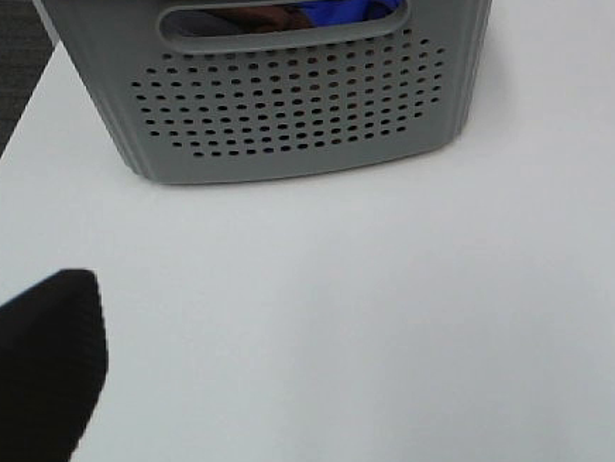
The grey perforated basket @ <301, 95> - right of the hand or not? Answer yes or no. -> no
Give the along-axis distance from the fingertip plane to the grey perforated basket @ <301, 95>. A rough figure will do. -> about 263 mm
